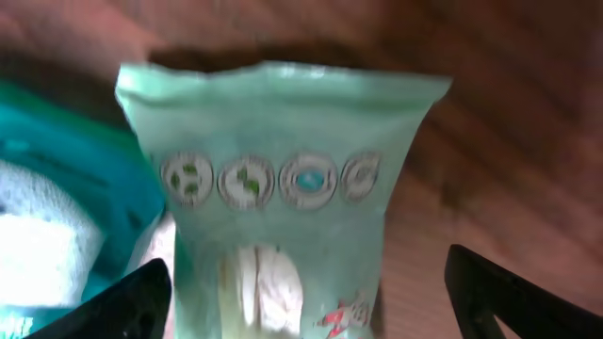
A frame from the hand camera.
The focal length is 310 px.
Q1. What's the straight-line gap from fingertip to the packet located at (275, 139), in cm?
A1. 4.5 centimeters.

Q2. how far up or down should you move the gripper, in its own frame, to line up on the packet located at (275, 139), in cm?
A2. Up: 4.4 centimeters.

